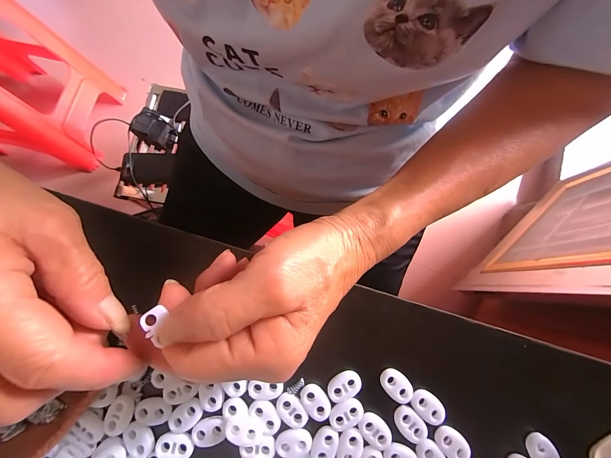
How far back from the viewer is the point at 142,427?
0.177m

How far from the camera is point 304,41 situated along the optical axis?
16.9 cm

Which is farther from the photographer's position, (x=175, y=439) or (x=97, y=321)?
(x=175, y=439)

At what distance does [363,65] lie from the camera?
0.580 ft

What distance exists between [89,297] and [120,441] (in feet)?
0.354

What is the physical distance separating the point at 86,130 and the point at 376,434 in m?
1.212

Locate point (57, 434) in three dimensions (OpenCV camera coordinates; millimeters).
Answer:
(-147, 122, 165)

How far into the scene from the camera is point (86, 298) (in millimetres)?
134

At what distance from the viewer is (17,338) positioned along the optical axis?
3.90 inches

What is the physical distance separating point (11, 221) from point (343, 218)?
148 mm

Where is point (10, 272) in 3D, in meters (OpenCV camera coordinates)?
(-0.111, 0.016, 0.105)

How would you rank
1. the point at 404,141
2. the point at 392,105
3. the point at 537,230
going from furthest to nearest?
the point at 537,230 → the point at 404,141 → the point at 392,105

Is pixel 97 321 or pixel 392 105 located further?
pixel 392 105

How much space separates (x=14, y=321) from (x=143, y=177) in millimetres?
663

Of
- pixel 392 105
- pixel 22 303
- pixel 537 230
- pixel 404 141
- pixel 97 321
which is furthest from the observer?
pixel 537 230

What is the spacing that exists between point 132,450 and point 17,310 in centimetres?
12.9

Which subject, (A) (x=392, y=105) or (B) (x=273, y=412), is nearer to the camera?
(B) (x=273, y=412)

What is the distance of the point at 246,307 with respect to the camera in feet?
0.368

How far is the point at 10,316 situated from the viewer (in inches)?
3.92

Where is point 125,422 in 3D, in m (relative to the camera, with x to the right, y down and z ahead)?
(-0.113, 0.122, 0.174)

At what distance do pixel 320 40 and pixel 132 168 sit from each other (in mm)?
651

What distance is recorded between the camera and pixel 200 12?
17.7 centimetres

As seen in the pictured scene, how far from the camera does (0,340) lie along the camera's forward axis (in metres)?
0.097
